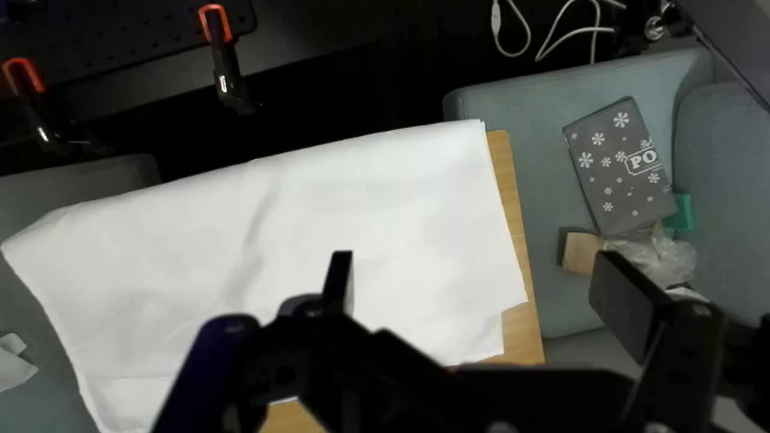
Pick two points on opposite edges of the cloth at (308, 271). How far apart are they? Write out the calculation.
Physical span ≈ 67.1 cm
Edges: (54, 327), (507, 229)
Apparent span = √((507 − 54)² + (327 − 229)²) = 463 px
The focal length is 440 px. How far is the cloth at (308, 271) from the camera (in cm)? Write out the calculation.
Depth = focal length × physical span ÷ apparent span = 440 × 67.1 ÷ 463 = 63.8 cm
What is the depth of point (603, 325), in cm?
112.0
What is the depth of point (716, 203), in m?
0.948
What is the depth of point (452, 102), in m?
1.011
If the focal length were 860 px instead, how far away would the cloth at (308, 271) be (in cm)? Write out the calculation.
Depth = focal length × physical span ÷ apparent span = 860 × 67.1 ÷ 463 = 124.6 cm
